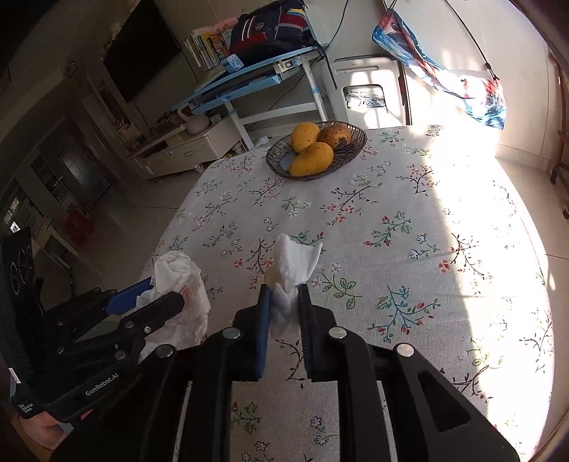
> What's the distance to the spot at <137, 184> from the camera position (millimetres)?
2342
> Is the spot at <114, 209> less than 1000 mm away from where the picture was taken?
No
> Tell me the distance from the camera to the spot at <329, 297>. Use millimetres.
167
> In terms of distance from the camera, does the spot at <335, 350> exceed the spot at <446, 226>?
No
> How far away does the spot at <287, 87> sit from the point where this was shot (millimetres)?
1068
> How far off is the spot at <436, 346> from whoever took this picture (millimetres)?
107
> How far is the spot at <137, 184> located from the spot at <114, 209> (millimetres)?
479
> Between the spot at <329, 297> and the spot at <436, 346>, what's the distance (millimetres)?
94
